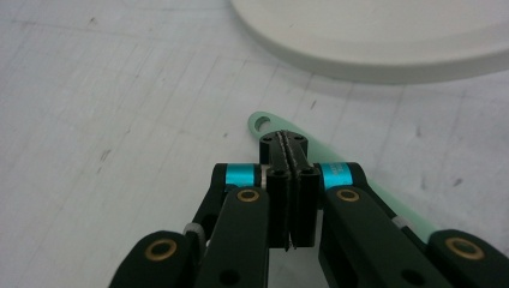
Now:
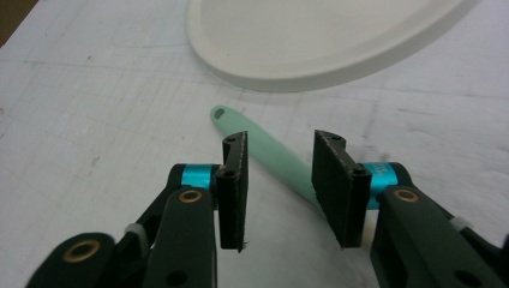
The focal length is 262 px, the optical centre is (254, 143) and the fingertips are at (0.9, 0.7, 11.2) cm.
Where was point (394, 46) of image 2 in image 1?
out of view
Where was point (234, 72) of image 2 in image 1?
[300, 49]
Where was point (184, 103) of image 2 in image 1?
[224, 88]
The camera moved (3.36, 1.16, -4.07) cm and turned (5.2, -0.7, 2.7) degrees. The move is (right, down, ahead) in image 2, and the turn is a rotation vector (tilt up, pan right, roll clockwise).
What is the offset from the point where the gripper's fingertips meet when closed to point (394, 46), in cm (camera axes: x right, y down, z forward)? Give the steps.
In image 1: out of view, so can't triangulate
Depth ≈ 12.2 cm
Right of the camera = (x - centre x) × depth / focal length = (394 - 254) × 12.2 / 262 = 6.5 cm
Down from the camera = (y - centre y) × depth / focal length = (46 - 143) × 12.2 / 262 = -4.5 cm
From the fingertips = (right, down, depth) - fingertips = (6.5, -4.5, 12.2) - (0.9, 0.7, 11.2) = (5.6, -5.2, 1.0) cm
Between the fingers? no
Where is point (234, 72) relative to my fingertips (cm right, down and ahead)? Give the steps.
In image 1: (300, 49)
Lens distortion: small
Without the rotation = (300, 49) rotated by (-5.2, 0.7, -2.7) degrees = (298, 73)
Disparity in x = 298 - 234 = 64 px
Pixels from centre = 298 - 254 = 44 px
Depth = (focal length × move right - pixels from centre × move ahead) / disparity = (262 × 3.36 - 44 × (-4.07)) / 64 = (880.32 - (-179.08)) / 64 = 1059.4 / 64 = 16.6 cm
Right of the camera = (x - centre x) × depth / focal length = (234 - 254) × 16.6 / 262 = -1.3 cm
Down from the camera = (y - centre y) × depth / focal length = (72 - 143) × 16.6 / 262 = -4.5 cm
From the fingertips = (right, down, depth) - fingertips = (-1.3, -4.5, 16.6) - (0.9, 0.7, 11.2) = (-2.2, -5.2, 5.4) cm
Between the fingers? no
